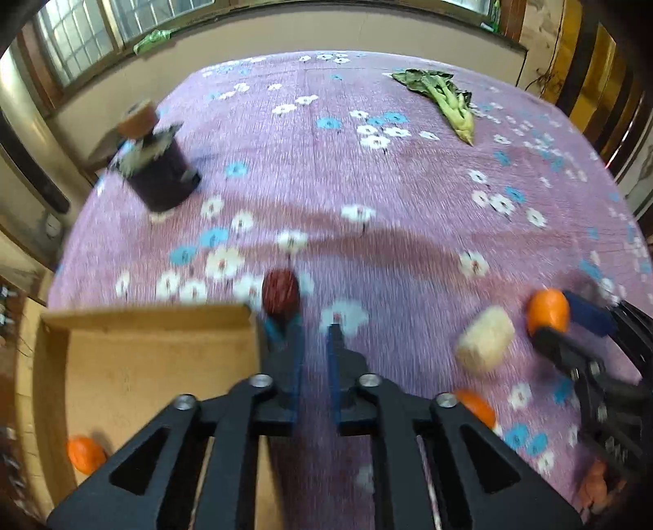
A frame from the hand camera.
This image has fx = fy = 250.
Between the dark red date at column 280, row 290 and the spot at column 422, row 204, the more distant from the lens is the spot at column 422, row 204.
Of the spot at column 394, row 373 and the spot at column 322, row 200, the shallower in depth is the spot at column 394, row 373.
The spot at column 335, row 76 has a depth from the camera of 29 cm.
